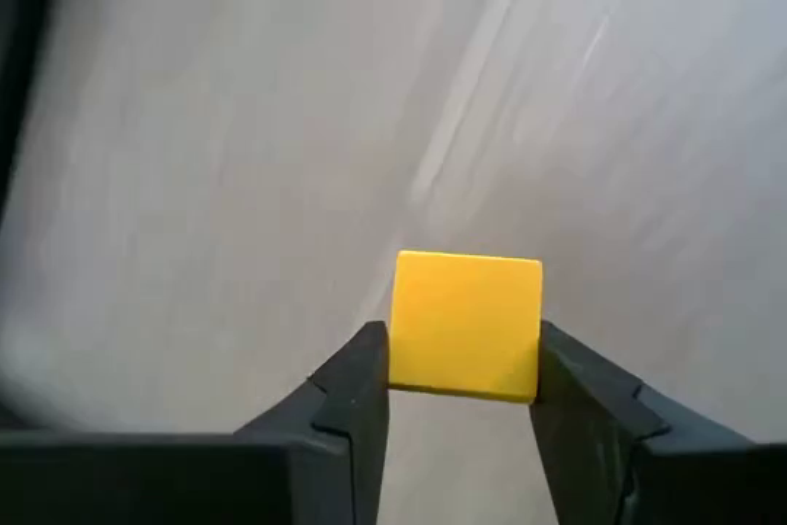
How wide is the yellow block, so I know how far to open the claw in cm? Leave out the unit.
2.8
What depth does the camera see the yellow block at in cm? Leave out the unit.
9.1
